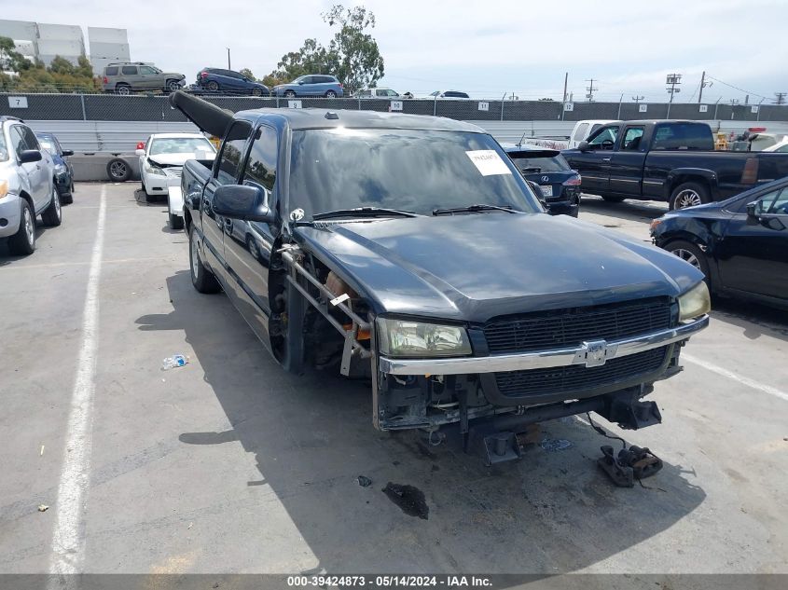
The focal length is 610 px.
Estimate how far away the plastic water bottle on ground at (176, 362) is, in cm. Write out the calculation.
Edges: (162, 365), (188, 359)
Actual span ≈ 22.2 cm
Span in the image = √((188 - 162)² + (365 - 359)²) = 27 px
Depth = focal length · actual span / span in the image = 610 · 22.2 / 27 = 501.6 cm
